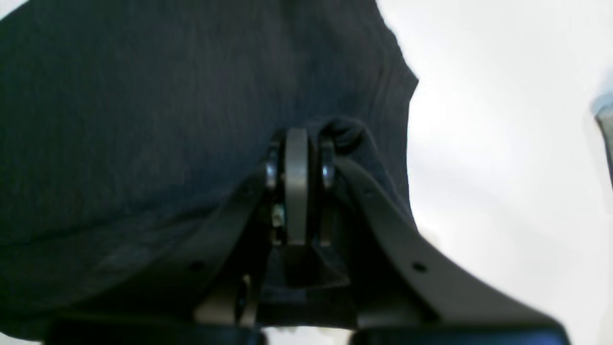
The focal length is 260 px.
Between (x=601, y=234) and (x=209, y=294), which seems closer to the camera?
(x=209, y=294)

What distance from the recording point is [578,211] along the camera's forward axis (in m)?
0.16

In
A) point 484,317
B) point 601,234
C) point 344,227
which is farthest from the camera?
point 601,234

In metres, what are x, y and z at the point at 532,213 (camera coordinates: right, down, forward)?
(0.142, 0.026, 0.163)

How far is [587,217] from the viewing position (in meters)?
0.16

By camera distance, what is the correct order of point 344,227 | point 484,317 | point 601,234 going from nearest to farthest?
point 484,317 → point 344,227 → point 601,234

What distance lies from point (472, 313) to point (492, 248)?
151mm

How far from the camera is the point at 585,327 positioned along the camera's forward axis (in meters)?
0.15

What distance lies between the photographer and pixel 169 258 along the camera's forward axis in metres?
0.06

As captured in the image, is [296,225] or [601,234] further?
[601,234]

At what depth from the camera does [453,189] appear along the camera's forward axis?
6.82 inches

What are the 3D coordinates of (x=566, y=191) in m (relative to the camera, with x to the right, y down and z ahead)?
(0.162, 0.012, 0.162)

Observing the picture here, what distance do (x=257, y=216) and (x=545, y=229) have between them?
18.3 centimetres

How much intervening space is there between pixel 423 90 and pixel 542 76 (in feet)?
0.25

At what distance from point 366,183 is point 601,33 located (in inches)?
8.47

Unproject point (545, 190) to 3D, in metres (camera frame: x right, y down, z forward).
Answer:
(0.150, 0.011, 0.164)

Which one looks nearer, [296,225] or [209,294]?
[209,294]

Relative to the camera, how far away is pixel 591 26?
0.17m

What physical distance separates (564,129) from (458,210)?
85 millimetres

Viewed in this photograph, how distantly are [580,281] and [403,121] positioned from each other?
0.467 feet

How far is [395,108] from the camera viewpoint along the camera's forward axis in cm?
17.4

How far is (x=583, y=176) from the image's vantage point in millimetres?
161

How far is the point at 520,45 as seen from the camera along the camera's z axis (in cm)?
17.7
